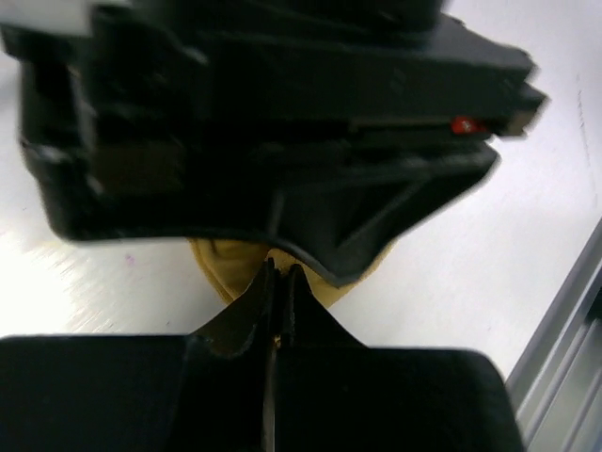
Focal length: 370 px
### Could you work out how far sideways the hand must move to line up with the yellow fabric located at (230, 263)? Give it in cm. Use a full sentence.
The TCP must translate sideways to align with the yellow fabric located at (230, 263), by 2.1 centimeters to the left.

